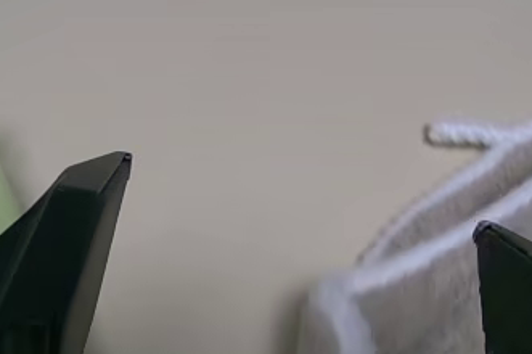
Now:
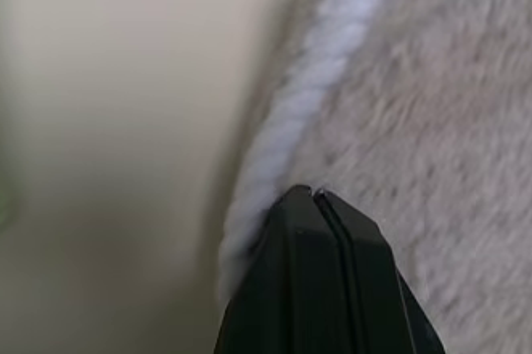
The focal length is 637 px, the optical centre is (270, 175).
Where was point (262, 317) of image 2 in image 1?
on the gripper
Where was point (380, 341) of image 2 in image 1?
on the gripper
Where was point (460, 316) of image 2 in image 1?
out of view
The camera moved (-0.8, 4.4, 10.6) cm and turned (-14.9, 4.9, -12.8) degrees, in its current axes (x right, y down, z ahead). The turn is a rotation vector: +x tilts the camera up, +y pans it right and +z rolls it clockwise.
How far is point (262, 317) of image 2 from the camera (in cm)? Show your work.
Same point in image 1: it moves with the camera, so can't triangulate
Depth ≈ 8.5 cm
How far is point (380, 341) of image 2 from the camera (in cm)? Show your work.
Same point in image 1: it moves with the camera, so can't triangulate
Depth ≈ 8.1 cm
